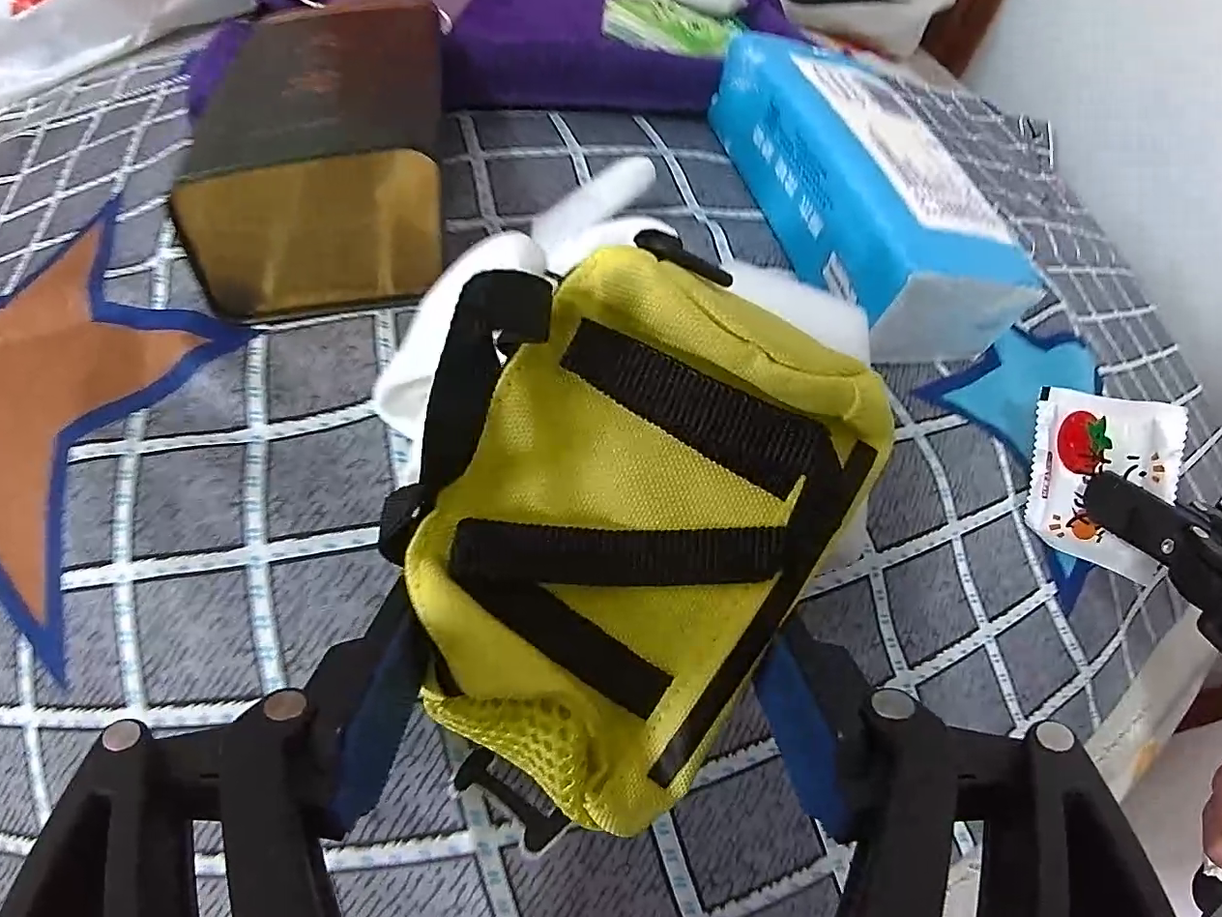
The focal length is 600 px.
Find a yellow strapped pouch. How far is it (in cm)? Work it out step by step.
Position in the image: (621, 513)
Endpoints: (428, 411), (778, 627)
Size in pixels = √((778 - 428)² + (627 - 411)²) = 411 px
True size ≈ 7.0 cm
Depth = focal length × true size / size in pixels = 600 × 7.0 / 411 = 10.2 cm
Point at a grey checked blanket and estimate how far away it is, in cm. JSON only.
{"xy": [222, 513], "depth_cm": 13.7}
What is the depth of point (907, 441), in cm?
18.8
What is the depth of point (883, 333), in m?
0.184
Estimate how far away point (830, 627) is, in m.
0.154
